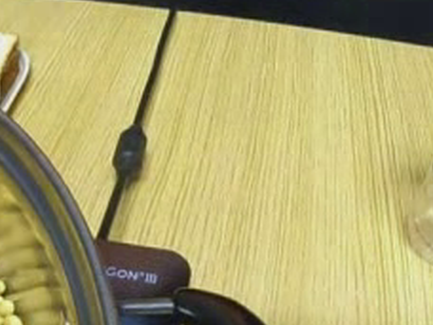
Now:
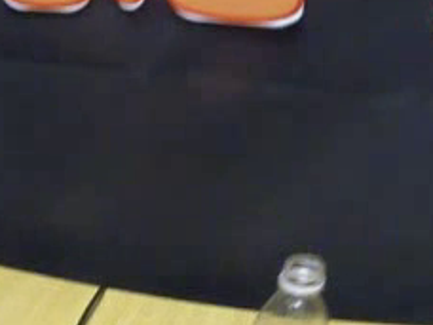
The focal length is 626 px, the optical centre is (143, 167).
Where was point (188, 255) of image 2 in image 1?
out of view
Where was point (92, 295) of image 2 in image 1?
[161, 23]
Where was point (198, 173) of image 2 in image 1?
out of view
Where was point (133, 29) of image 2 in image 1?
out of view
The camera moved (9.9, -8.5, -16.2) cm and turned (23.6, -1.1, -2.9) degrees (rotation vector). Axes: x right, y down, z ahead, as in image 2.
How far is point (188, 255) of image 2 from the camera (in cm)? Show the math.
Match in image 1: out of view, so can't triangulate
Estimated depth: about 77.6 cm
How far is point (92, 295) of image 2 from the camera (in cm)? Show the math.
Match in image 1: (161, 23)
Lens distortion: too large to triangulate
Estimated depth: about 78.0 cm
